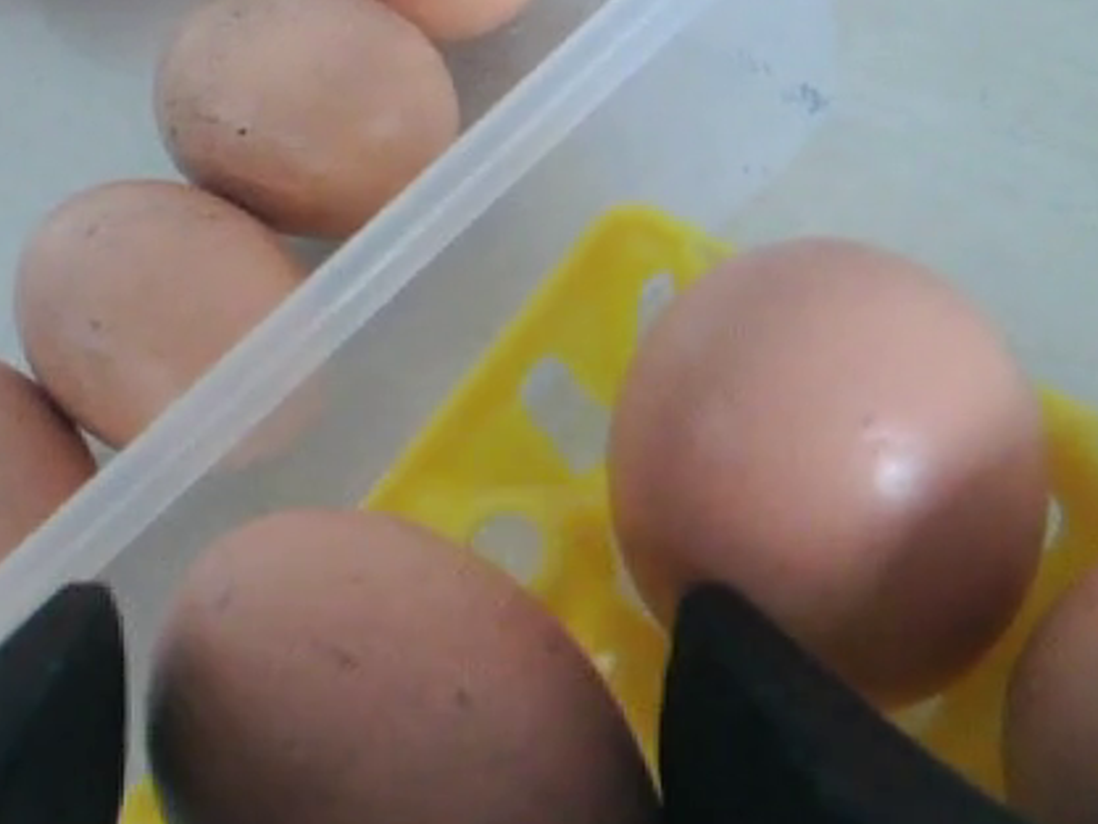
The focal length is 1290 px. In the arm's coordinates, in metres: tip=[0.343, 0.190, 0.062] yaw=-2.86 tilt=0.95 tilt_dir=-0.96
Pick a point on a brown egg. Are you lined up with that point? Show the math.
Brown egg: pixel (398, 767)
Spot straight below the gripper: (401, 674)
Error right in the picture ≈ 0.007 m
Error up in the picture ≈ -0.012 m
Picture right, in the arm's axes = (cos(yaw), sin(yaw)) = (cos(-2.86), sin(-2.86)) = (-0.961, -0.278)
Picture up, in the arm's axes = (-sin(yaw), cos(yaw)) = (0.278, -0.961)
Move = error right × picture right + error up × picture up = 0.007 × (-0.961, -0.278) + (-0.012) × (0.278, -0.961) = (-0.010, 0.010) m
Goal = tip + move = (0.343, 0.190) + (-0.010, 0.010) = (0.333, 0.200) m
Distance to move = √((-0.010)² + 0.010²) = 0.014 m
Lined up (within 0.02 m)? 0.014 < 0.02, so yes
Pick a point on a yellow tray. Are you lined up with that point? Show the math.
Yellow tray: pixel (543, 412)
Spot straight below the gripper: (401, 674)
Error right in the picture ≈ 0.003 m
Error up in the picture ≈ 0.045 m
Picture right, in the arm's axes = (cos(yaw), sin(yaw)) = (cos(-2.86), sin(-2.86)) = (-0.961, -0.278)
Picture up, in the arm's axes = (-sin(yaw), cos(yaw)) = (0.278, -0.961)
Move = error right × picture right + error up × picture up = 0.003 × (-0.961, -0.278) + 0.045 × (0.278, -0.961) = (0.010, -0.044) m
Goal = tip + move = (0.343, 0.190) + (0.010, -0.044) = (0.353, 0.146) m
Distance to move = √(0.010² + (-0.044)²) = 0.045 m
Lined up (within 0.02 m)? 0.045 ≥ 0.02, so no
